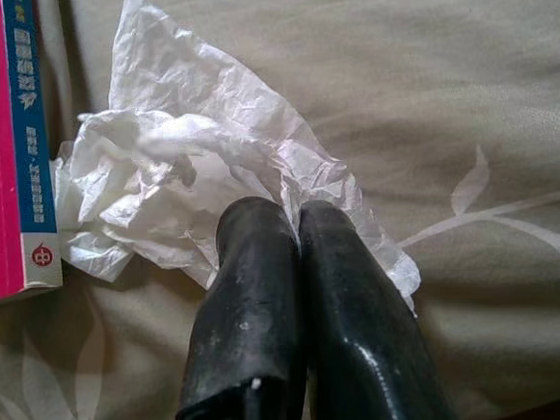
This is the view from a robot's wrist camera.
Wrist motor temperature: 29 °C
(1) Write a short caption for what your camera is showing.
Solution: A dark gripper meets crumpled white paper on patterned fabric.
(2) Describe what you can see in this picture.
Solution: Two black gripper fingers reach toward a crumpled sheet of thin white paper on beige leaf-patterned fabric, with the spine of a pink and blue book at the left edge.
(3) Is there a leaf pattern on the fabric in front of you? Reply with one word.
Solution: Yes
(4) What's the straight distance from the crumpled white tissue near (x=185, y=177) over to the spot at pixel (x=114, y=68)? Measure in m. Just the number.
Solution: 0.053
(5) What's the distance from my viewpoint to the crumpled white tissue near (x=185, y=177)? Measure in m. Just the number.
Solution: 0.119
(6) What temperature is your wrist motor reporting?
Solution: 29 °C
(7) How far into the scene is the spot at pixel (x=385, y=223), counting from the camera? Measure in m. Just the number.
Solution: 0.120
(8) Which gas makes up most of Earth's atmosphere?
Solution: Nitrogen
(9) Please report the distance between the lens and the spot at pixel (x=214, y=45). Measure in m. Just the number.
Solution: 0.132
